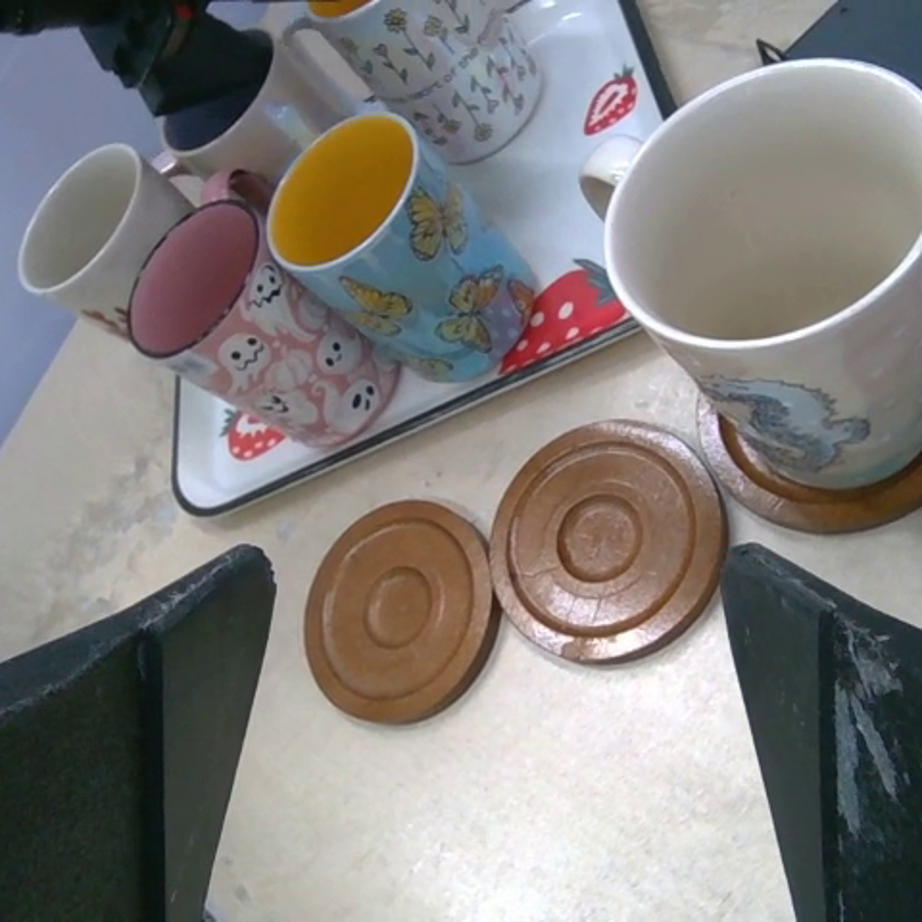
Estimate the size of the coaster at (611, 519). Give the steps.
Real size ~ 10.9 cm
Edge pixels: (607, 421), (607, 661)
Size in pixels = 661 - 421 = 240 px
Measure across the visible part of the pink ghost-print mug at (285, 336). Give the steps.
Real size ~ 13.9 cm
Edge pixels: (165, 234), (378, 414)
Size in pixels = sqrt((378 - 165)**2 + (414 - 234)**2) = 279 px
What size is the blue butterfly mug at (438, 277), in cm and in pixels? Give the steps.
Real size ~ 13.5 cm
Edge pixels: (300, 156), (514, 343)
Size in pixels = sqrt((514 - 300)**2 + (343 - 156)**2) = 284 px
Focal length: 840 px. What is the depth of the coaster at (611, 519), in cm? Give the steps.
Depth = focal length * real size / size in pixels = 840 * 10.9 / 240 = 38.1 cm
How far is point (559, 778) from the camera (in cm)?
34.7
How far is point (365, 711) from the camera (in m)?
0.392
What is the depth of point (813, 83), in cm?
23.4
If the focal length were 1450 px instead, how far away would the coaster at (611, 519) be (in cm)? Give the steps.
Depth = focal length * real size / size in pixels = 1450 * 10.9 / 240 = 65.9 cm
